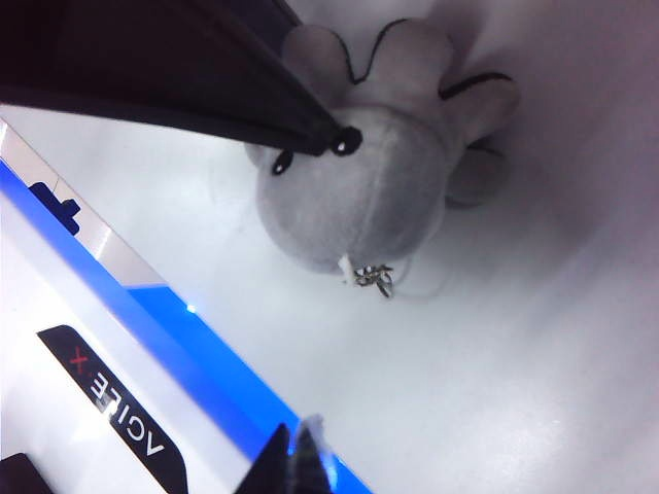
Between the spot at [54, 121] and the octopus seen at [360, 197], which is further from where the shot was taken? The spot at [54, 121].
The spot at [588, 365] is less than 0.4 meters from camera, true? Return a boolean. True
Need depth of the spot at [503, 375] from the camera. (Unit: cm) 17.4 centimeters.
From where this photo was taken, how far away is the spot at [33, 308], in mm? 306 millimeters.
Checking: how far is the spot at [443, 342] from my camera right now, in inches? 7.2 inches.
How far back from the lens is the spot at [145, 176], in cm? 25.6 centimeters.
